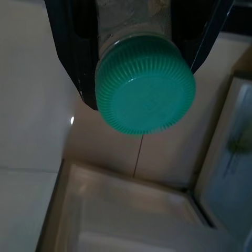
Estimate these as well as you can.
How much is the distance from the point at x=92, y=169 to the green cap located at x=144, y=86 in m? Round it. Answer: 0.74 meters
What margin of depth does the point at x=228, y=100 have over the green cap located at x=144, y=86 in m? Round it. Answer: 0.69 meters
How much farther away does the point at x=92, y=169 sit than the point at x=130, y=108 in m? Round it. Answer: 0.70 meters
Report the depth value at the point at x=18, y=200. Answer in m. Round it. Answer: 0.82 meters
how far apart the point at x=172, y=205 and the point at x=130, y=108
Answer in m. Round it. Answer: 0.81 meters
Give me the range from the camera to the point at x=172, y=205. Answer in m. Round it. Answer: 0.80 meters
Range to the point at x=100, y=83 in m? Round it. Answer: 0.07 meters
